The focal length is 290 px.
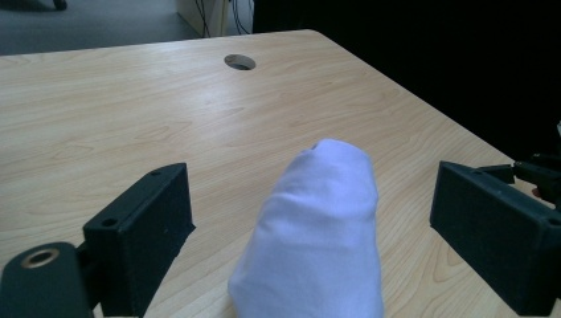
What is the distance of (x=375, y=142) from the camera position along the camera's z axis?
1.232 ft

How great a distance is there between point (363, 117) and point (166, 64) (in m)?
0.287

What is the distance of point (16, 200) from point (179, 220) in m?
0.210

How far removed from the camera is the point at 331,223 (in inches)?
5.76

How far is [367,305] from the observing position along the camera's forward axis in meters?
0.139

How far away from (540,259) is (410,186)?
0.936 ft

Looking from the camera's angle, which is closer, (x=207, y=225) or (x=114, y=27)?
(x=207, y=225)

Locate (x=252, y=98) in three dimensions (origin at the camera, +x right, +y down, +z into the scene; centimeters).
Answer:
(-3.6, -7.9, 38.2)

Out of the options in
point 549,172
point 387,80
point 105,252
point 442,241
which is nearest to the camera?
point 105,252

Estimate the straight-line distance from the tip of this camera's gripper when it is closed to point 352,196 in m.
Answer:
0.053

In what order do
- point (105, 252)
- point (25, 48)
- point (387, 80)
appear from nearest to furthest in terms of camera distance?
point (105, 252) < point (387, 80) < point (25, 48)

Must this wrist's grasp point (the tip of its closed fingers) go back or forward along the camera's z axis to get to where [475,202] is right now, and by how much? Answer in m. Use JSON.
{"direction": "back", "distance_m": 0.034}

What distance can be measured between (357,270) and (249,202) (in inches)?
5.48

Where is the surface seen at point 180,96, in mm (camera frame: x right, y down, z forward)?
(-121, -76, 350)

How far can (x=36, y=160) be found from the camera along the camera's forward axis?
0.242 meters

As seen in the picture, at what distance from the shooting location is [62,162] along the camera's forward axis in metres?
0.247

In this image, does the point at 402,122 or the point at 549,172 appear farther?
the point at 402,122

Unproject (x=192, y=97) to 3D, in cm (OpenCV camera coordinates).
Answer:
(-10.8, -7.5, 35.5)

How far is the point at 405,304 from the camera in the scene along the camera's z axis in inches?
8.96

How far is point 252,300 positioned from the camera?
14.6 centimetres

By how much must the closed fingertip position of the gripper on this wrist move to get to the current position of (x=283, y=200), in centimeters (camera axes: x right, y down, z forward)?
(-0.8, 1.7, 5.0)

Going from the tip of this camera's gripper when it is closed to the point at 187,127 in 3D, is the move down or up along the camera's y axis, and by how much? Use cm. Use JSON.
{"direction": "up", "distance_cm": 4.0}

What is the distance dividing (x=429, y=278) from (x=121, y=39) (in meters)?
1.769

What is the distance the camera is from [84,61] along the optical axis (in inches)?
13.96

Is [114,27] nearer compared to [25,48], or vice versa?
[25,48]

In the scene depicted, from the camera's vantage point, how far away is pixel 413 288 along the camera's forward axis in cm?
23.9

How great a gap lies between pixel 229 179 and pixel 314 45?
15.50 inches
